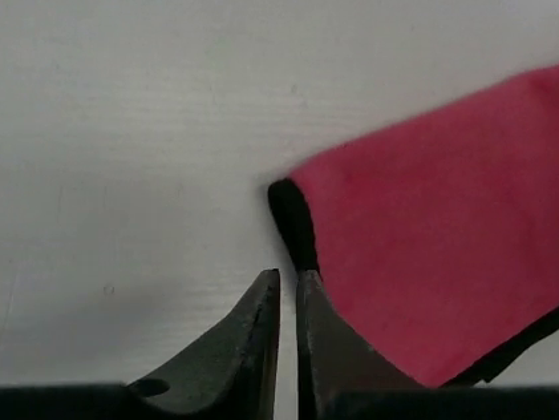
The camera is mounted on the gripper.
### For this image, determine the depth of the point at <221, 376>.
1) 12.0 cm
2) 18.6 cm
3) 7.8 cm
3

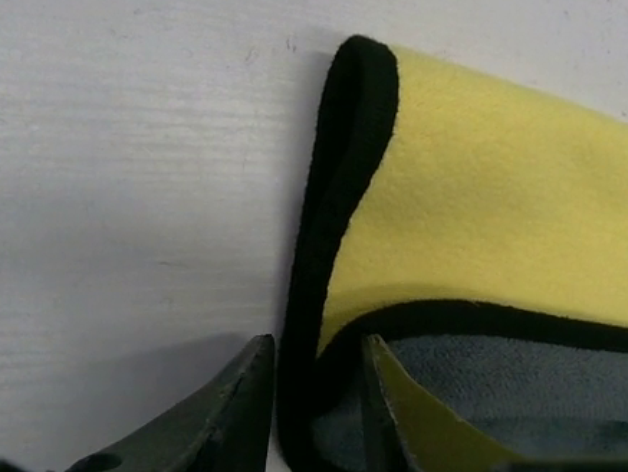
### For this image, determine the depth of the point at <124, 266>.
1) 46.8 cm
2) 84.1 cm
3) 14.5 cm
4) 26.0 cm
3

